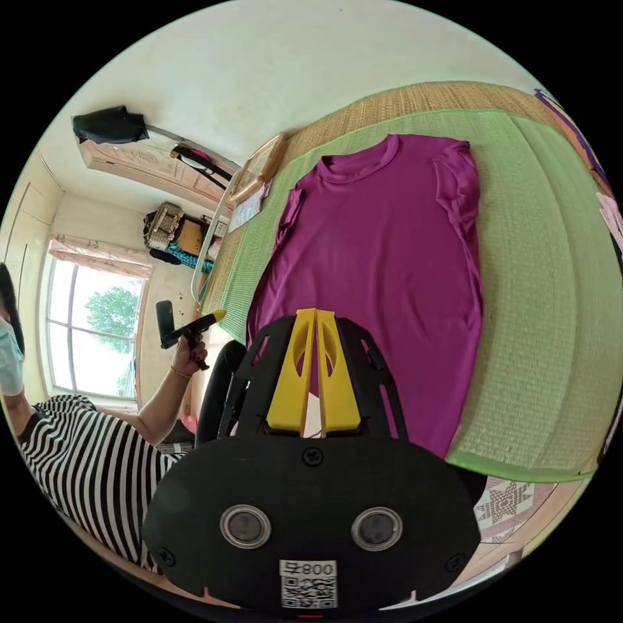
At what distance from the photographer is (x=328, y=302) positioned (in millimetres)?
310

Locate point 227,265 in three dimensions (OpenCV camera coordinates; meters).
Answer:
(-0.342, -0.212, 0.697)

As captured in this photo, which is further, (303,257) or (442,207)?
(303,257)

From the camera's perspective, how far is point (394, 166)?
25.8cm

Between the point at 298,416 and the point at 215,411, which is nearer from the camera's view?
the point at 298,416

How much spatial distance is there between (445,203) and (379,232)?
116 mm

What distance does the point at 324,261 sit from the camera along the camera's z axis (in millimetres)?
333

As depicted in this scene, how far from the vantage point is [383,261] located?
0.831 ft

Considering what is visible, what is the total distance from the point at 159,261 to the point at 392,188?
274.2 centimetres

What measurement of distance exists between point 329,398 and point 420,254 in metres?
0.239

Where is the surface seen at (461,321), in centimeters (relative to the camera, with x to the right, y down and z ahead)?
(17.8, 0.6, 16.9)

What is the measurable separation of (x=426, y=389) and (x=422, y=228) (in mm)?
220

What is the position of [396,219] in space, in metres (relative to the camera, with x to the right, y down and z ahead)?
(0.140, -0.156, 0.247)

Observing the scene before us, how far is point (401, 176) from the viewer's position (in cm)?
24.6

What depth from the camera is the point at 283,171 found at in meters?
0.552

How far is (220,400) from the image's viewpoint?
1.269 feet

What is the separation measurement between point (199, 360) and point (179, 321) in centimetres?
249.4

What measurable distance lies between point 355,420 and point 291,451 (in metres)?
0.027

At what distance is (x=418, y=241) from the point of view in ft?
0.720

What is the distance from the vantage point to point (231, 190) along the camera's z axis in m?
0.779

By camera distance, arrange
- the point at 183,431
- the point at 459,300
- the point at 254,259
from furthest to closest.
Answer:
the point at 183,431 > the point at 254,259 > the point at 459,300

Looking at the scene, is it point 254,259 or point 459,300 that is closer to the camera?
point 459,300

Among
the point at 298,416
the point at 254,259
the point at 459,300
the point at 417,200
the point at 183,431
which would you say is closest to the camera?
the point at 298,416
